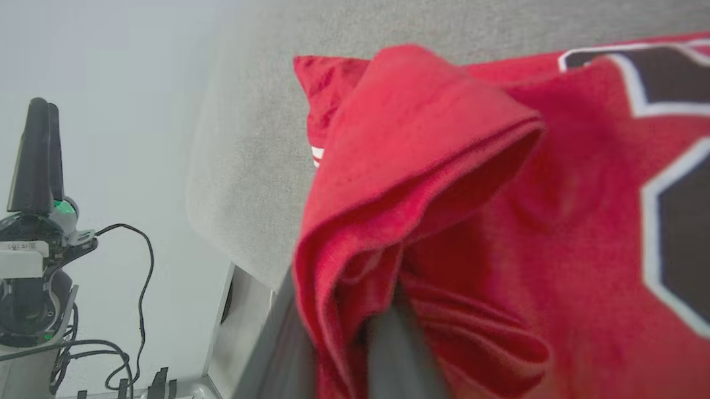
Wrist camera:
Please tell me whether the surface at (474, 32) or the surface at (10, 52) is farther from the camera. The surface at (10, 52).
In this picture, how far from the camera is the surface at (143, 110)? 80.9 centimeters.
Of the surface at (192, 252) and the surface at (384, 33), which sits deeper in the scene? The surface at (192, 252).
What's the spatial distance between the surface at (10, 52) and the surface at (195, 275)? 74.7 centimeters.
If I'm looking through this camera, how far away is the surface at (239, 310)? 112.0 centimeters.
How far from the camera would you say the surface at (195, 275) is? 105.7 centimeters.
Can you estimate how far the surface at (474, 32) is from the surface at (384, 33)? 7.1 centimeters.
